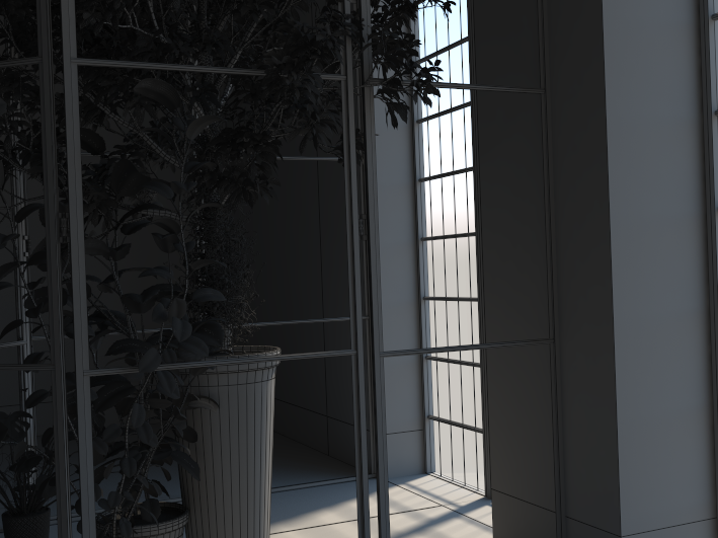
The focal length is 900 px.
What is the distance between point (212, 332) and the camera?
12.7 feet

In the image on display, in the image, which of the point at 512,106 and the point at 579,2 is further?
the point at 512,106

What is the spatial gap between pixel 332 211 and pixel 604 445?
3.58 metres

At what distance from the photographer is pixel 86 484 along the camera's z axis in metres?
3.21

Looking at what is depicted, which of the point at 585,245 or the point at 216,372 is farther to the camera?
the point at 216,372

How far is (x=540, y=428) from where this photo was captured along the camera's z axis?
166 inches

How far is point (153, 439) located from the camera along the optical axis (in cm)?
371

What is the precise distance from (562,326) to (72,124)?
88.6 inches

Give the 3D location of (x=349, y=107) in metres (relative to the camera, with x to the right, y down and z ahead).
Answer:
(-0.04, -0.66, 3.66)

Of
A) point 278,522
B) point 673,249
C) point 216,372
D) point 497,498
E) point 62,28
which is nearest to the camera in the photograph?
point 62,28

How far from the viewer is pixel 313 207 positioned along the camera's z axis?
24.0ft

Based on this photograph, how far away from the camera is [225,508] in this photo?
4203 mm

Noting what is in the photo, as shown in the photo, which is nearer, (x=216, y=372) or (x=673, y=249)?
(x=673, y=249)

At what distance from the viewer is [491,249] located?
15.0 feet

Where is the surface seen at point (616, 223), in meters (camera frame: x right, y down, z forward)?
(1.08, -0.19, 3.75)

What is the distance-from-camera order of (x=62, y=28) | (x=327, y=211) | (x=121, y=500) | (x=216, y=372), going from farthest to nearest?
1. (x=327, y=211)
2. (x=216, y=372)
3. (x=121, y=500)
4. (x=62, y=28)

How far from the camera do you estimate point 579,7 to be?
12.7ft

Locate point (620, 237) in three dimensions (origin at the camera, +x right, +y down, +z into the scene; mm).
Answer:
(1096, -131, 3757)

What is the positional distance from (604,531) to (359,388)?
1242 millimetres

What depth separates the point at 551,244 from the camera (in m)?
4.07

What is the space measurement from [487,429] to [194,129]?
3168mm

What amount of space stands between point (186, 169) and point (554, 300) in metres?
1.77

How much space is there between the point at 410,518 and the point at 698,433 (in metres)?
1.94
